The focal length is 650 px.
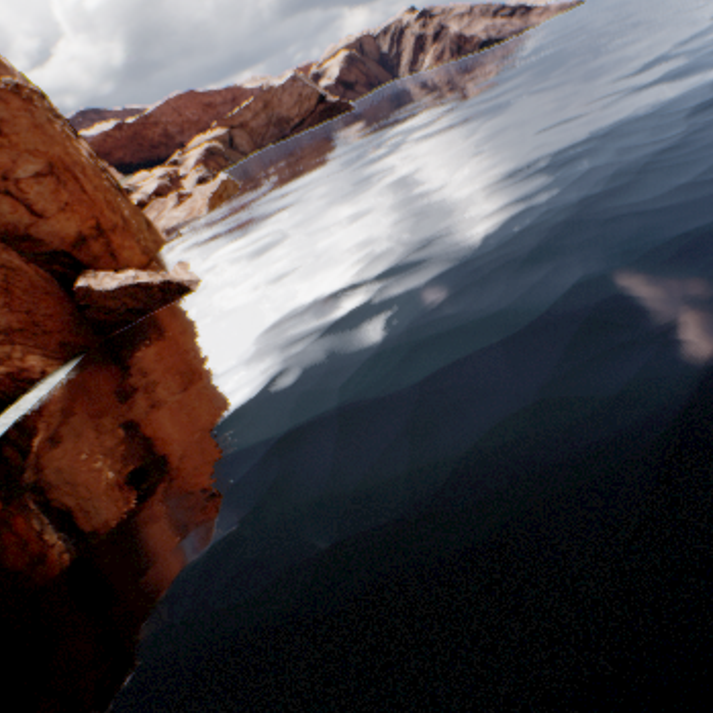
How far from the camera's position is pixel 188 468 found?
17.4 meters

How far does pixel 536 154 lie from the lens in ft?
108

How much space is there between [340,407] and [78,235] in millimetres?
32140

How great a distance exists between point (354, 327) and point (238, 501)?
336 inches

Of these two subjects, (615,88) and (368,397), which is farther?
(615,88)

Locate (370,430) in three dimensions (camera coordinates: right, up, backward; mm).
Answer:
(376, -1752, -15219)

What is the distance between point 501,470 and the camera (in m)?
11.7

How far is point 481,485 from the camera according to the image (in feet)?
37.9

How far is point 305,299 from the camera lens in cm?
2684

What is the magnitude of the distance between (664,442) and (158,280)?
3055cm

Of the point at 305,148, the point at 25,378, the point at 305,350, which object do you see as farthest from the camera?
the point at 305,148

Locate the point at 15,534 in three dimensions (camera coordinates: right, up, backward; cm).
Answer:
(-896, -484, -1837)

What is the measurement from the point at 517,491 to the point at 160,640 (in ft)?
22.3

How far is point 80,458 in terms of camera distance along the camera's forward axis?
70.2 ft

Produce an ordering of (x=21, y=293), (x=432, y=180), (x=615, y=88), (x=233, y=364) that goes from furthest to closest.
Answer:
(x=615, y=88)
(x=432, y=180)
(x=21, y=293)
(x=233, y=364)

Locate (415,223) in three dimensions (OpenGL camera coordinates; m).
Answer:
(2.84, 5.90, -30.62)

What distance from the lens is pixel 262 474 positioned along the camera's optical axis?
15.5m

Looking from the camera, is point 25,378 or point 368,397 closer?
point 368,397

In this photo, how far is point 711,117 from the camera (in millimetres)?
26426

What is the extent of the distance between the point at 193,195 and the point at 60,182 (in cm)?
2718

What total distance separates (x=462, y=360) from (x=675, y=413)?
6.28m

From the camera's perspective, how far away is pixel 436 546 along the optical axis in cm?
1058

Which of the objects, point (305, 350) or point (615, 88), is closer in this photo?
point (305, 350)
